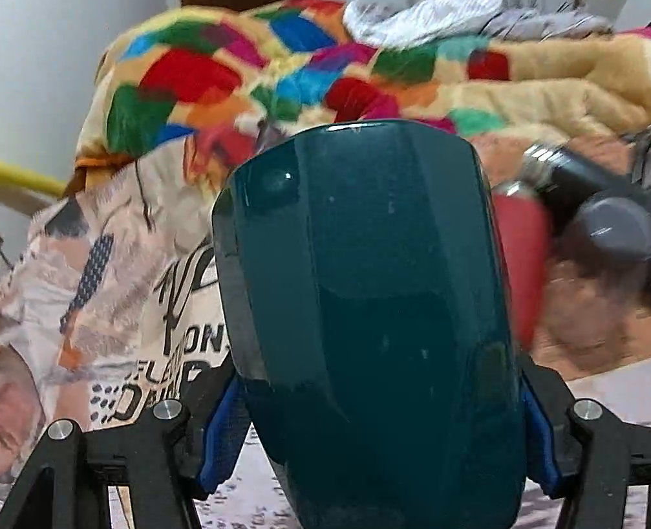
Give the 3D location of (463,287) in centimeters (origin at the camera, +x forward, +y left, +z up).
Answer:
(7.2, -2.6, -0.5)

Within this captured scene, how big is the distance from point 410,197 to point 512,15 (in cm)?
84.2

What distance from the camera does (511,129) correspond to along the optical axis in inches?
21.22

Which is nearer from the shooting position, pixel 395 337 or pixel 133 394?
pixel 395 337

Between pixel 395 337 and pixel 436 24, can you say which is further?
pixel 436 24

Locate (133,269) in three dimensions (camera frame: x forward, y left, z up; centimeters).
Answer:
(46.8, 24.7, -1.1)

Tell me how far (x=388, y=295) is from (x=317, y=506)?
0.164 ft

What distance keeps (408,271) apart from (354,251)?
0.010 m

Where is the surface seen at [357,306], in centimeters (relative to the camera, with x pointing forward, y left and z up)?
(7.0, -0.6, -0.7)

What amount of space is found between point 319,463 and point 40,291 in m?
0.469

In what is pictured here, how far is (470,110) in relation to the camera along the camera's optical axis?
56.9 centimetres

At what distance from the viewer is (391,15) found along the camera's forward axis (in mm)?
839

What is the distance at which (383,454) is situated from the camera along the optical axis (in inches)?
2.74

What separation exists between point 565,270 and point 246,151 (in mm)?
373

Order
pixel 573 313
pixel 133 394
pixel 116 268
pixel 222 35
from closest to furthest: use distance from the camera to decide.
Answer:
pixel 573 313
pixel 133 394
pixel 116 268
pixel 222 35

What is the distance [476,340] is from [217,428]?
5.8cm

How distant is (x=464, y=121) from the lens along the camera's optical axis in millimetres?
555

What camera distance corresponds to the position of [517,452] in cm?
7.5

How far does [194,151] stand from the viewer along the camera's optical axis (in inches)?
19.39

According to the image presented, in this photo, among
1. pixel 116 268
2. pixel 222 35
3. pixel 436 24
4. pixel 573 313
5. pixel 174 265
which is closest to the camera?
pixel 573 313

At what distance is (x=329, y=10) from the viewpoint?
2.802ft

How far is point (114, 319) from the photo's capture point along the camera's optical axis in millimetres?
403

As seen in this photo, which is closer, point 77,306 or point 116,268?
point 77,306
